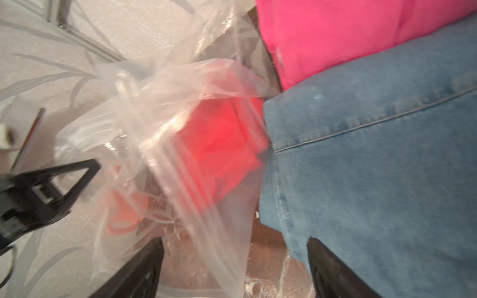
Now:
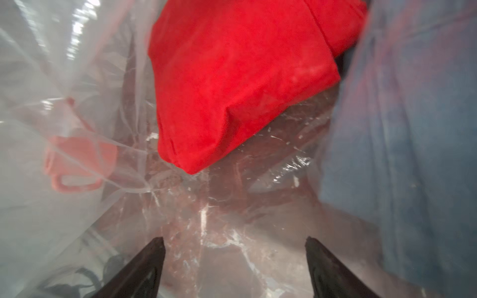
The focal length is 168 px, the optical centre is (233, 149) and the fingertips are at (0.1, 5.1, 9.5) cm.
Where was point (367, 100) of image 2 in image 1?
[271, 175]
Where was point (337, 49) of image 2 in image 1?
[257, 153]
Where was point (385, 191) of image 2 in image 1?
[279, 216]
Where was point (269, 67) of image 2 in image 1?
[232, 158]
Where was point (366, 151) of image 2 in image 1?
[272, 198]
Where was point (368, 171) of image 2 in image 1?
[274, 207]
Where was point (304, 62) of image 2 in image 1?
[245, 157]
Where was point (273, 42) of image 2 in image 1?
[233, 147]
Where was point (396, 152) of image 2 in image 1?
[281, 199]
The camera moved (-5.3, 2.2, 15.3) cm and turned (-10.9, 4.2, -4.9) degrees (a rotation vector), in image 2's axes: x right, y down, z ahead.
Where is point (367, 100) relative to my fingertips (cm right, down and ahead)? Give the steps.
Match in image 1: (271, 175)
Lens distortion: small
Without the rotation = (271, 175) rotated by (10.9, -4.2, 4.9) degrees = (257, 145)
Shift in x = 257 - 367 = -110 px
Pixels from centre = 257 - 233 = 24 px
Depth = (focal length * move right - pixels from centre * move ahead) / shift = (168 * (-5.3) - 24 * 15.3) / (-110) = (-890.4 - 367.2) / (-110) = -1257.6 / (-110) = 11.4 cm
Right of the camera ~ 9.1 cm
Down from the camera ~ -3.1 cm
Offset = (right, down, depth) - fingertips = (9.1, -3.1, 11.4) - (0.1, 5.1, 9.5) = (9.0, -8.2, 1.9) cm
Between the fingers? no
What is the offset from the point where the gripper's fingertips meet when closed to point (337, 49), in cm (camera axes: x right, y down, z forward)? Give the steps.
Match in image 1: (257, 153)
Lens distortion: small
Without the rotation = (257, 153) rotated by (10.9, -4.2, 4.9) degrees = (246, 122)
Shift in x = 246 - 337 = -91 px
Pixels from centre = 246 - 233 = 13 px
Depth = (focal length * move right - pixels from centre * move ahead) / shift = (168 * (-5.3) - 13 * 15.3) / (-91) = (-890.4 - 198.9) / (-91) = -1089.3 / (-91) = 12.0 cm
Right of the camera ~ 7.5 cm
Down from the camera ~ -6.7 cm
Offset = (right, down, depth) - fingertips = (7.5, -6.7, 12.0) - (0.1, 5.1, 9.5) = (7.4, -11.8, 2.5) cm
Between the fingers? no
